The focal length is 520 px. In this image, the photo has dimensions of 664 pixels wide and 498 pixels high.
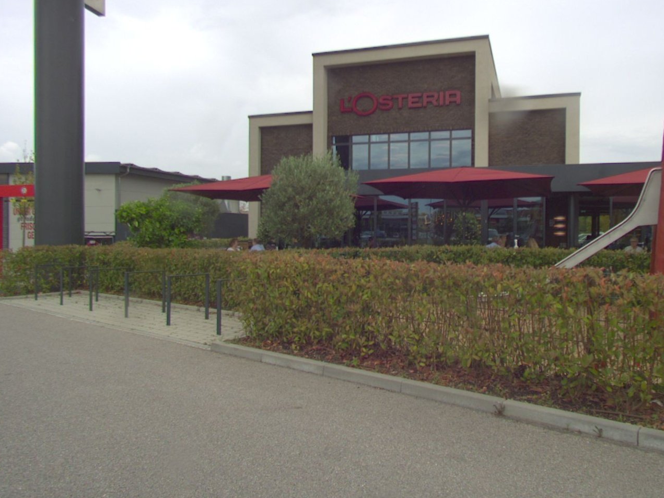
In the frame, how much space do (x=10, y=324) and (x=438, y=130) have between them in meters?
17.7

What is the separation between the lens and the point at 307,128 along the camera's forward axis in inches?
969

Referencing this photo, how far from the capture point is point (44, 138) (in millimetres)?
14400

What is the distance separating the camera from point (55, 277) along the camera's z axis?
13755mm

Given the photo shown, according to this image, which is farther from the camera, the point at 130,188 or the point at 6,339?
the point at 130,188

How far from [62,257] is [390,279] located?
11.1 meters

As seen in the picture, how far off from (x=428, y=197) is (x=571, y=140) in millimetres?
7947

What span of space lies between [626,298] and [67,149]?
47.6 feet

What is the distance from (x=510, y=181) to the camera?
13.7m

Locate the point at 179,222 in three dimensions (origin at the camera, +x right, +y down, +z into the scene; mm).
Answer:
(-3852, -648, 13518)

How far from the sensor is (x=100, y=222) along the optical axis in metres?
32.9

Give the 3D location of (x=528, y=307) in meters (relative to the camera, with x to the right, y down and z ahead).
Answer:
(1.79, 0.51, 4.65)

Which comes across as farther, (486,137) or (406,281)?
(486,137)

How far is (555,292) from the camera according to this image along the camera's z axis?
13.5 ft

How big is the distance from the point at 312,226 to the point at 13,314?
19.9 feet

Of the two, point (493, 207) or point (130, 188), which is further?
point (130, 188)

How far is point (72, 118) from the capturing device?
579 inches

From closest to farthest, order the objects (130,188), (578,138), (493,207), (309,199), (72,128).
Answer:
(309,199) → (72,128) → (493,207) → (578,138) → (130,188)

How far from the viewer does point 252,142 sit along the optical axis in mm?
25414

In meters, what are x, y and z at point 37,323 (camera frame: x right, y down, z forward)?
(-5.05, 1.24, 9.37)

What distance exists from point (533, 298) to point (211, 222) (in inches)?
601

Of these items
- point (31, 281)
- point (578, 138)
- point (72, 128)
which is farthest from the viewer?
point (578, 138)

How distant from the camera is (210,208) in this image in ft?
58.9
